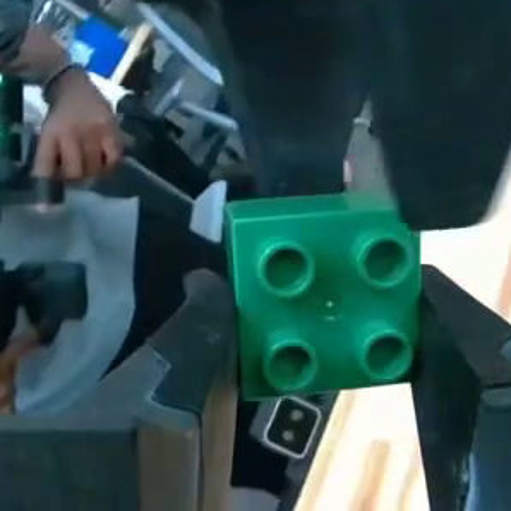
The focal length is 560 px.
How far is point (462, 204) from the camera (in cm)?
7.2
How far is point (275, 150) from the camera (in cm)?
12.1
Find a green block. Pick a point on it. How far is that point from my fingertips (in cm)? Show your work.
Where the fingertips would meet: pixel (296, 302), depth ≈ 10.9 cm
Green block: pixel (323, 251), depth ≈ 9.3 cm
Forward = object depth − fingertip depth = 9.3 − 10.9 = -1.6 cm
Right of the fingertips ≈ 0.3 cm
Down from the fingertips ≈ -1.1 cm
Distance = √(forward² + right² + down²) = √((-1.6)² + 0.3² + (-1.1)²) = 2.0 cm
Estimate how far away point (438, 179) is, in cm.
7.0
